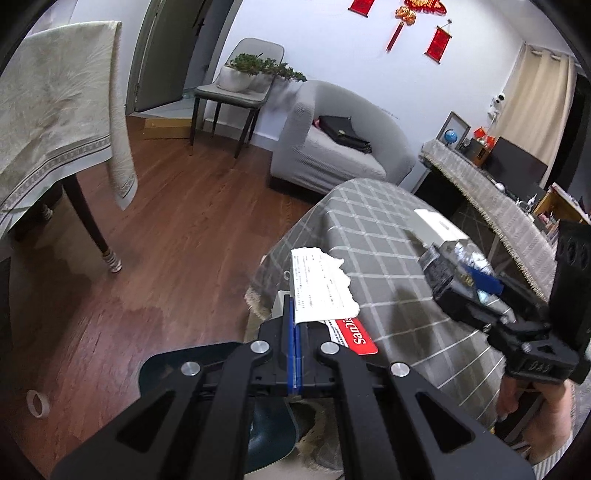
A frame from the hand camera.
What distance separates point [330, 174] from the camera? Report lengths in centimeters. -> The depth is 111.0cm.
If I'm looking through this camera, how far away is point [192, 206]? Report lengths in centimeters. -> 93.9cm, roughly.
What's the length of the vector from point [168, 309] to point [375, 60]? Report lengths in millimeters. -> Around 1830mm.
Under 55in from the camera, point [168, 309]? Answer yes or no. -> Yes
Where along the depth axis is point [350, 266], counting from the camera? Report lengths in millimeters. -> That's 212mm.
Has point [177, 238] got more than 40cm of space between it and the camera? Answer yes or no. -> Yes
